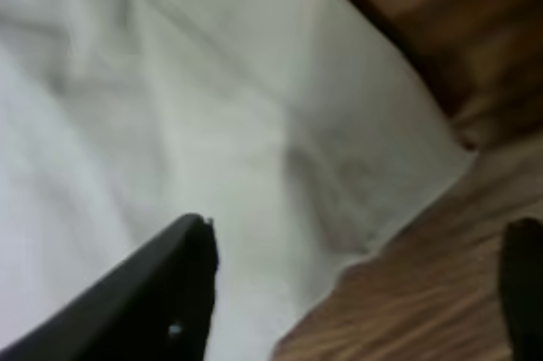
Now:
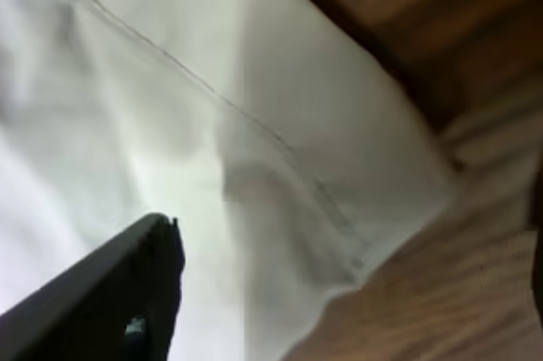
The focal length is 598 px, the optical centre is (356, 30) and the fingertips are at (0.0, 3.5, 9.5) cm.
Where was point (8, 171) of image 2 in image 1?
[56, 138]
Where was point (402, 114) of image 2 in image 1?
[421, 101]
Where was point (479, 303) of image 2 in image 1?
[478, 274]
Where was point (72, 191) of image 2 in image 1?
[112, 160]
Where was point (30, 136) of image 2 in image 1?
[80, 107]
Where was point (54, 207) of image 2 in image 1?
[93, 174]
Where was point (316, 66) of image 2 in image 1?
[347, 57]
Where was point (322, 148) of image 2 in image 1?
[346, 129]
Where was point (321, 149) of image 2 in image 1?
[346, 130]
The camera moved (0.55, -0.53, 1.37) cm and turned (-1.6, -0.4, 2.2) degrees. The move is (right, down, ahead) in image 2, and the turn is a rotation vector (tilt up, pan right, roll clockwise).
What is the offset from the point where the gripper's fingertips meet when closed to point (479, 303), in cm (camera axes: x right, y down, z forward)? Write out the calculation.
Same point in image 1: (478, 274)
Lens distortion: small
With the camera's turn undone = (478, 274) rotated by (1.6, 0.4, -2.2) degrees = (490, 250)
Disparity in y = 250 - 303 = -53 px
Pixels from centre = 250 - 30 = 220 px
Depth = (focal length * move down - pixels from centre * move ahead) / disparity = (598 * (-0.53) - 220 * 1.37) / (-53) = (-316.94 - 301.4) / (-53) = -618.34 / (-53) = 11.7 cm
Right of the camera = (x - centre x) * depth / focal length = (479 - 356) * 11.7 / 598 = 2.4 cm
Down from the camera = (y - centre y) * depth / focal length = (303 - 30) * 11.7 / 598 = 5.3 cm
Offset = (right, down, depth) - fingertips = (2.4, 5.3, 11.7) - (0.0, 3.5, 9.5) = (2.4, 1.8, 2.2) cm
Would closing now pinch that exact spot? no
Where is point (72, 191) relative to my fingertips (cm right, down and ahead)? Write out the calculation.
Same point in image 1: (112, 160)
Lens distortion: small
With the camera's turn undone = (112, 160) rotated by (1.6, 0.4, -2.2) degrees = (123, 151)
Disparity in x = 123 - 72 = 51 px
Pixels from centre = 123 - 356 = -233 px
Depth = (focal length * move right - pixels from centre * move ahead) / disparity = (598 * 0.55 - (-233) * 1.37) / 51 = (328.9 - (-319.21)) / 51 = 648.11 / 51 = 12.7 cm
Right of the camera = (x - centre x) * depth / focal length = (72 - 356) * 12.7 / 598 = -6.0 cm
Down from the camera = (y - centre y) * depth / focal length = (191 - 30) * 12.7 / 598 = 3.4 cm
Offset = (right, down, depth) - fingertips = (-6.0, 3.4, 12.7) - (0.0, 3.5, 9.5) = (-6.0, -0.1, 3.2) cm
Would closing now pinch that exact spot? no
